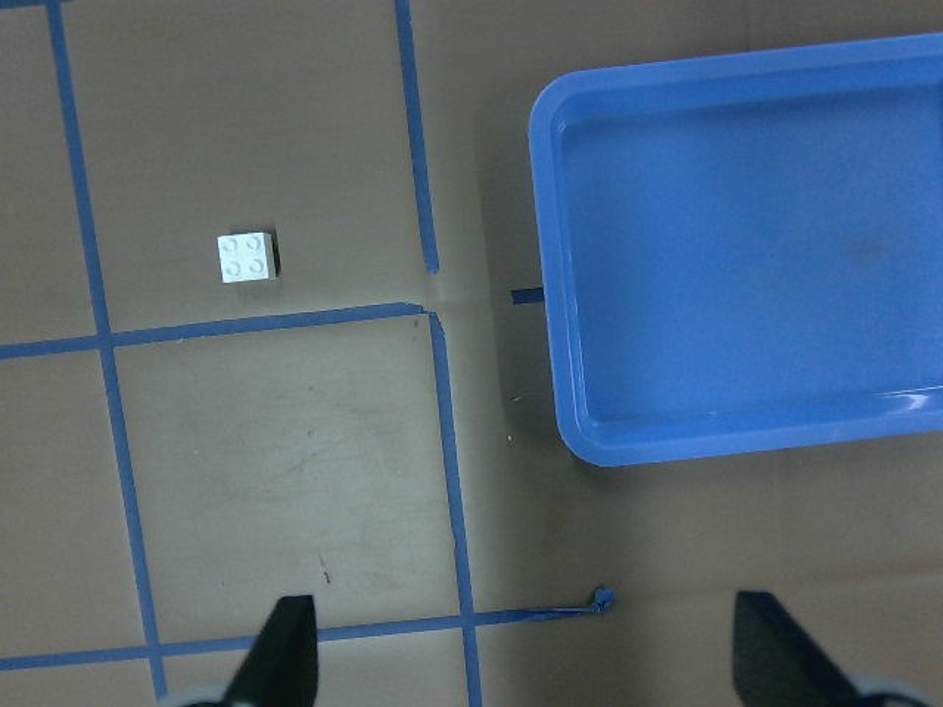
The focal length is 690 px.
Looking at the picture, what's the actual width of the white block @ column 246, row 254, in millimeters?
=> Around 36 mm, I'd say.
